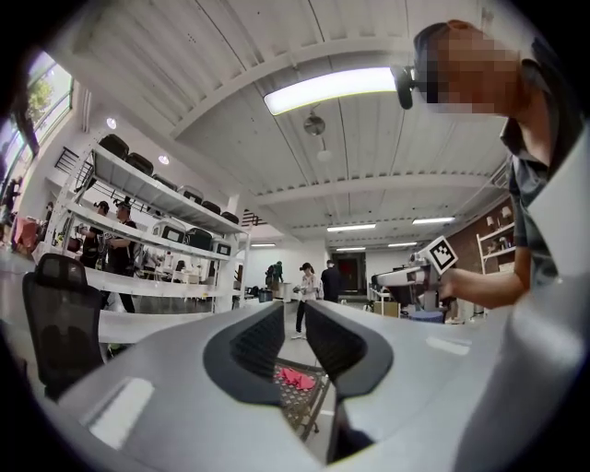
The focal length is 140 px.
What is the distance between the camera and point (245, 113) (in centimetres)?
121.8

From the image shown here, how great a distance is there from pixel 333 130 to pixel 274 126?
70.7 cm

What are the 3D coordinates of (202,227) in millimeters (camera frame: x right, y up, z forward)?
(-1377, 93, 1802)

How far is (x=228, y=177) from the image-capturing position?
7.096 feet

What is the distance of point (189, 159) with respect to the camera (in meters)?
1.512

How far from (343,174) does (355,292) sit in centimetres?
571.2

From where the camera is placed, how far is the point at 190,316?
1.335m

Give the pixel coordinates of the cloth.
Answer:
[297, 376]

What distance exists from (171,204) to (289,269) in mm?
4642

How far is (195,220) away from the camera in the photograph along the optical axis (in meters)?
1.568

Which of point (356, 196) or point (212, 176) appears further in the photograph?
point (356, 196)

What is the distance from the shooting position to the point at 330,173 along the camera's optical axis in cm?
189.8

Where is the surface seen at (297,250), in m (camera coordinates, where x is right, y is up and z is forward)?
(0.025, -0.666, 5.495)

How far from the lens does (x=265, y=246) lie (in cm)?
581.7

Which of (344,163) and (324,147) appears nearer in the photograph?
(324,147)

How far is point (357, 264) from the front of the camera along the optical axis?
249.42 inches

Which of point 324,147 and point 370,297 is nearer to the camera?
point 324,147

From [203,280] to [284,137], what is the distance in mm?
3949
